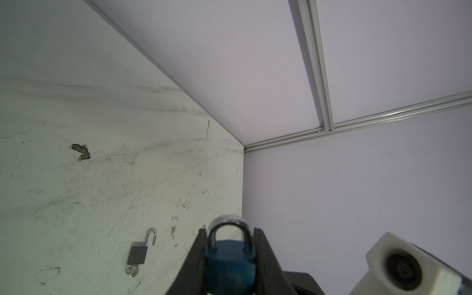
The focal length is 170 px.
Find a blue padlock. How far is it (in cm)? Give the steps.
Position in the image: (230, 256)
Edges: (204, 254), (255, 255)
Apparent size = √((255 − 204)² + (255 − 254)²) = 51 px
Real size ≈ 2.4 cm
Distance from the camera = focal length × real size ÷ apparent size = 170 × 2.4 ÷ 51 = 8.0 cm
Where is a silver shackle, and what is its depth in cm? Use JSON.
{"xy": [235, 221], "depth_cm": 9.0}
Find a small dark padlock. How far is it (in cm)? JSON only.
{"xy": [136, 257], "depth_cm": 32.5}
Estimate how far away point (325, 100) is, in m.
0.538
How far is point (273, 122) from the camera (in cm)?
70.3
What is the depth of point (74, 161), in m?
0.279
